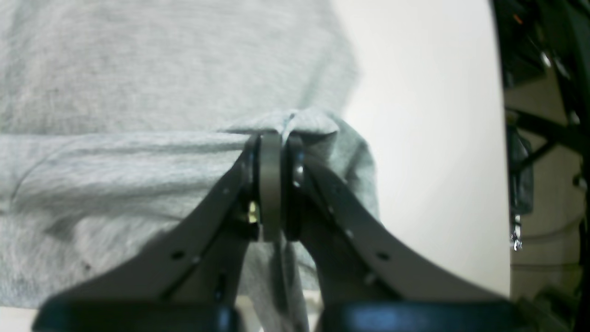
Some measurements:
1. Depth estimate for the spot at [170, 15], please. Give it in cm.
about 20.2 centimetres
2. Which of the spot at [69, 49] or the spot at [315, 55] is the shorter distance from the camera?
the spot at [69, 49]
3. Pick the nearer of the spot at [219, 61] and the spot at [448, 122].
the spot at [219, 61]
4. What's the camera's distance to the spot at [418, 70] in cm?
about 27.2 centimetres
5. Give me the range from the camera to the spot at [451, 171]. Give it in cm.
about 26.5 centimetres
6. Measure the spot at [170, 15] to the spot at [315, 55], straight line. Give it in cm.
about 12.5 centimetres
